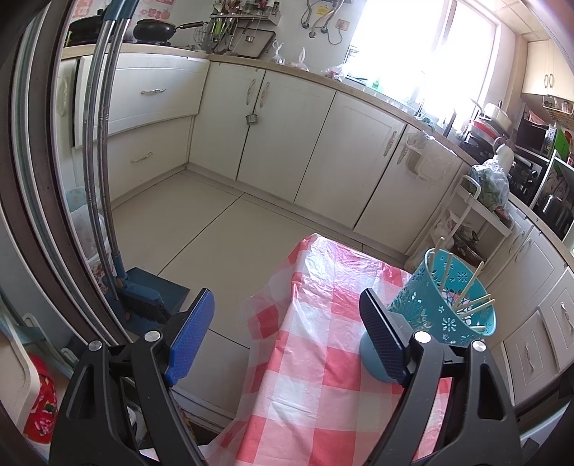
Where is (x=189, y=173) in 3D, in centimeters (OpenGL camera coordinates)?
(-62.4, 38.4, -130.2)

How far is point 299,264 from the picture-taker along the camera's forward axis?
0.36 meters

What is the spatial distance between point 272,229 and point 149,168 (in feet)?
2.44

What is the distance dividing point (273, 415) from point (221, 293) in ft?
2.05

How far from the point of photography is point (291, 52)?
44.95 inches

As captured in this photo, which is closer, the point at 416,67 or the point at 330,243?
the point at 330,243

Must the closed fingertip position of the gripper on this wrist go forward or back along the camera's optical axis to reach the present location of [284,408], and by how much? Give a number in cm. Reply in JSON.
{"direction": "forward", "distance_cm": 4.7}

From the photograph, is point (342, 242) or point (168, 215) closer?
point (168, 215)

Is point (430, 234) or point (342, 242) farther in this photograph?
point (342, 242)

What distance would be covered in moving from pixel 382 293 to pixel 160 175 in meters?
1.23

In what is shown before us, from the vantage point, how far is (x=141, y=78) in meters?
0.56

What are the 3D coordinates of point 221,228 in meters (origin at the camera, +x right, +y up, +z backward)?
(-0.303, 0.020, -1.011)

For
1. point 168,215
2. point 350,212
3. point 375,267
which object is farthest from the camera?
point 350,212

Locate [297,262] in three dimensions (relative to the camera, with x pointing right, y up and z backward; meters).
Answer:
(0.021, -0.049, -0.369)

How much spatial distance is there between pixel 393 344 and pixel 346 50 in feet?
5.52

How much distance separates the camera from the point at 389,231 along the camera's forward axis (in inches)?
45.14

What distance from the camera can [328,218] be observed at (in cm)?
123.2

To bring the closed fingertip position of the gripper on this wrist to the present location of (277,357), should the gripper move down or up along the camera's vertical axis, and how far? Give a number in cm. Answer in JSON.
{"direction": "down", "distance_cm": 10.8}

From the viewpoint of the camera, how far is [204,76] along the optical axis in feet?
3.03

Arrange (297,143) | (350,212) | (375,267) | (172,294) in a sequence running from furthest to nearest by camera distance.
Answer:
(350,212) > (297,143) > (172,294) > (375,267)

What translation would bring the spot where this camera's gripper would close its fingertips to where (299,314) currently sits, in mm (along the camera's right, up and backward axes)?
(19, -74, -150)

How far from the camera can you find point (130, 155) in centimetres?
78.2

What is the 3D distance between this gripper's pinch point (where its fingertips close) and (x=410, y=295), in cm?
15.0

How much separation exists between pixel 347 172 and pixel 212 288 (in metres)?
0.83

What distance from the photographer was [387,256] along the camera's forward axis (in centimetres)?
122.8

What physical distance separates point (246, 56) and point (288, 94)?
0.64m

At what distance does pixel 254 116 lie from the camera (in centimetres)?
101.0
